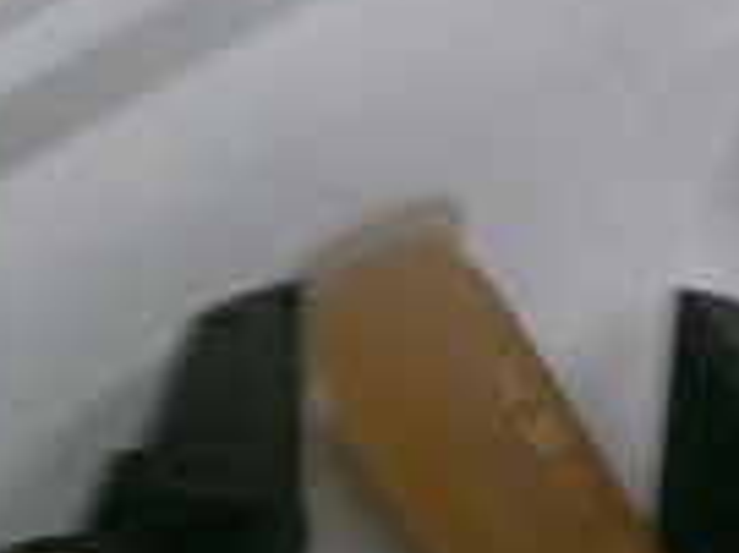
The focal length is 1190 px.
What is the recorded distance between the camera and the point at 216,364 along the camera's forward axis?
86 mm

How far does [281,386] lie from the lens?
0.084 meters

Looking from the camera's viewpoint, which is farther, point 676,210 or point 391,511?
point 676,210

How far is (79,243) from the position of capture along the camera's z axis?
122mm

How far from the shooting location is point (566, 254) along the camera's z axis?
123 millimetres

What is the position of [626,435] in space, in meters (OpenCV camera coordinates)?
(0.022, 0.013, 0.099)

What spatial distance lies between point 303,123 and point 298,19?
0.015 m

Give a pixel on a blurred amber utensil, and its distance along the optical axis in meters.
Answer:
(539,500), 0.089 meters

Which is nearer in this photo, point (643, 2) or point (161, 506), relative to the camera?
point (161, 506)

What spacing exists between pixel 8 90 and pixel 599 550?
8.3 cm

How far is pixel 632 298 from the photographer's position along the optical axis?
0.121 meters

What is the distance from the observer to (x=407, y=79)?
0.134 m

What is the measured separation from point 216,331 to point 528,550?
0.094 feet

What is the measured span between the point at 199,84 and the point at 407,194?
2.7 centimetres

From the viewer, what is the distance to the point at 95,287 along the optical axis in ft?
0.394

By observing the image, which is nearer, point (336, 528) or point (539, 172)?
point (336, 528)

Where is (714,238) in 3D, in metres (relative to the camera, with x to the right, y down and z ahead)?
(0.036, -0.004, 0.125)

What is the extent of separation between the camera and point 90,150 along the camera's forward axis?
0.128 m
